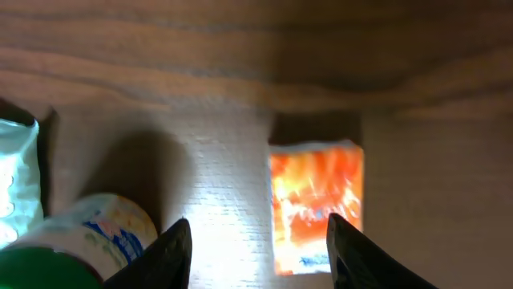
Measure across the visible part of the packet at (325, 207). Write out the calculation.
Physical size ≈ 4.8 cm
Endpoints: (273, 210), (362, 205)
Size in the image = sqrt((362 - 273)^2 + (210 - 205)^2) = 89 px
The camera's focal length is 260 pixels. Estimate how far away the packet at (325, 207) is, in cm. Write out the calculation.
Depth = focal length * physical size / size in the image = 260 * 4.8 / 89 = 14.0 cm
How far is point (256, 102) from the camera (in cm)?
15.8
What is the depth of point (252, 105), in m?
0.158
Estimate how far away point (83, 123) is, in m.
0.163
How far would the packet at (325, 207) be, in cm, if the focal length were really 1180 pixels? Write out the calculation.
Depth = focal length * physical size / size in the image = 1180 * 4.8 / 89 = 63.6 cm
